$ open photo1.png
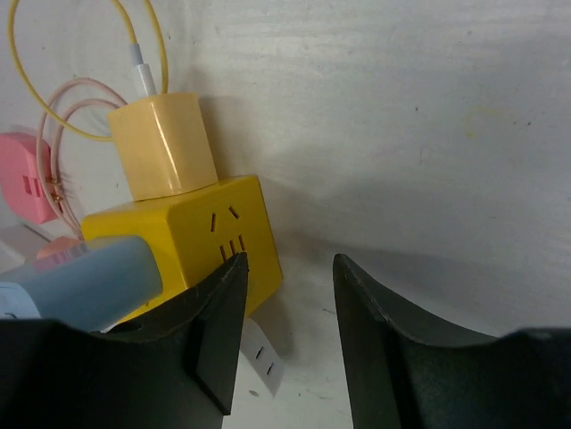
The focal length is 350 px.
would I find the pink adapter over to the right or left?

left

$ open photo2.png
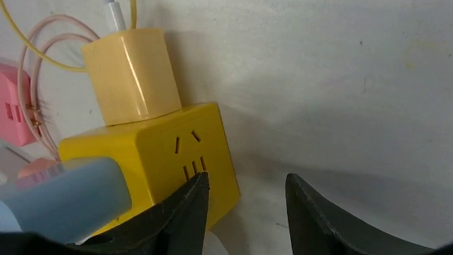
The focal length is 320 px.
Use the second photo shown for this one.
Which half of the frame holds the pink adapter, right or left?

left

